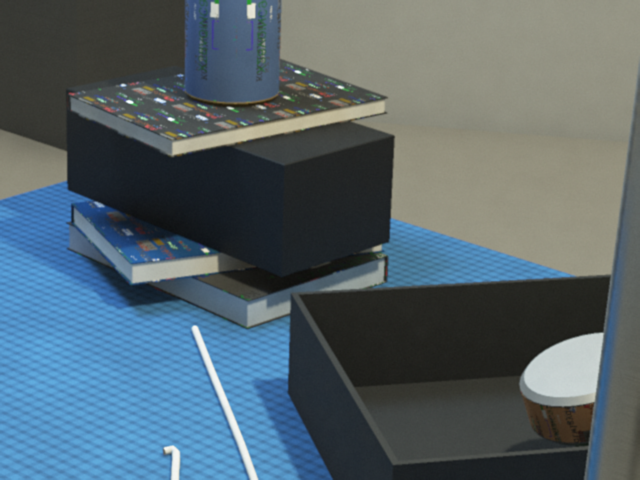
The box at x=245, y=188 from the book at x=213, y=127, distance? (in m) About 0.05 m apart.
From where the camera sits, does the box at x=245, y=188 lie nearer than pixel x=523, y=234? yes
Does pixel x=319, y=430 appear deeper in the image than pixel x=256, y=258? no
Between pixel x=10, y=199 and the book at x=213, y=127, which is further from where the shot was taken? Pixel x=10, y=199.
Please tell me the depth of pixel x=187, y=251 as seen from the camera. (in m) Estimated at 1.46 m.
